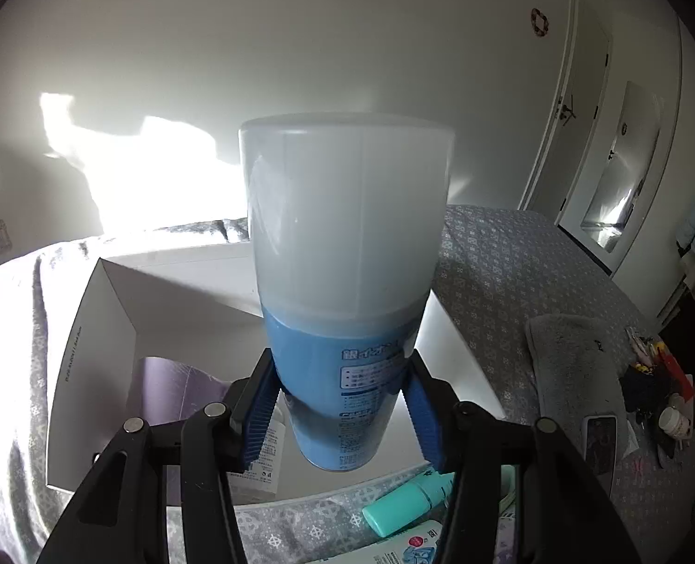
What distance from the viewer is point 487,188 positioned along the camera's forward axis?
1317mm

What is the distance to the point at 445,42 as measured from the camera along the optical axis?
2.413ft

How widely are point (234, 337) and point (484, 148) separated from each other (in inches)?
53.16

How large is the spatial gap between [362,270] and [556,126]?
1.902 meters

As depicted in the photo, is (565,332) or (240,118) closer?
(565,332)

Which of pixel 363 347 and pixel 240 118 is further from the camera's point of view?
pixel 240 118

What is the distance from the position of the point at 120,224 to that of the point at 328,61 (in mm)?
923

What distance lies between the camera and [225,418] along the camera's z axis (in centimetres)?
7.2

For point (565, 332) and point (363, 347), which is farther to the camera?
point (565, 332)

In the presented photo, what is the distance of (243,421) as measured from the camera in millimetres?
72

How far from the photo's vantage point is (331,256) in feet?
0.204

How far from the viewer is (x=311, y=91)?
751mm

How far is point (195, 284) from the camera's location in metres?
0.236

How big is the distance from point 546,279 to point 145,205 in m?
1.176

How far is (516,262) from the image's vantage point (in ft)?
1.610

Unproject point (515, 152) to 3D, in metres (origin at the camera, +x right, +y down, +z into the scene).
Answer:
(0.909, -0.688, 1.209)

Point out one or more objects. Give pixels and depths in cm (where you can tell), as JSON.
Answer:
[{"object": "blue spray can", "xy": [341, 390], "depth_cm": 8.6}, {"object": "grey patterned bedspread", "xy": [503, 269], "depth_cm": 46.4}, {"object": "white labelled bottle", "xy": [267, 455]}]

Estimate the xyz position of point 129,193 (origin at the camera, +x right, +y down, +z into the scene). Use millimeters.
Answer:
(-748, -301, 720)
